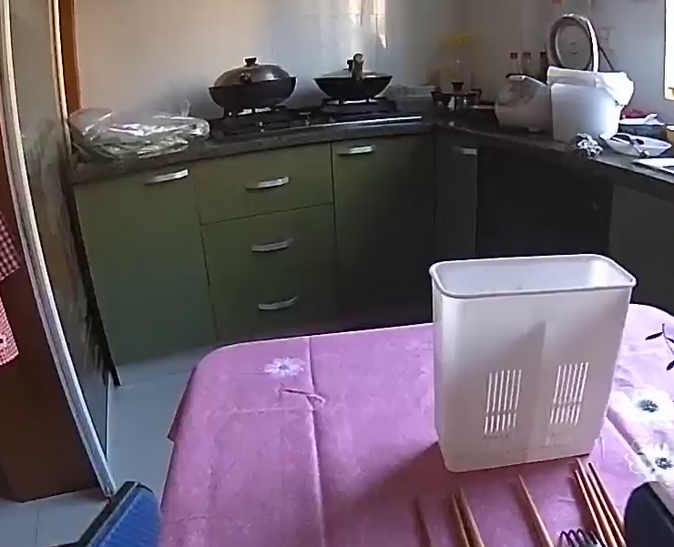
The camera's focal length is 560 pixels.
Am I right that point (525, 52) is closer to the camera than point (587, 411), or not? No.
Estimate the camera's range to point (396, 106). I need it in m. 2.3
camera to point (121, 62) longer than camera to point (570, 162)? Yes.
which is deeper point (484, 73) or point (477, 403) point (484, 73)
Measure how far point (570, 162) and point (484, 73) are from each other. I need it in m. 1.2
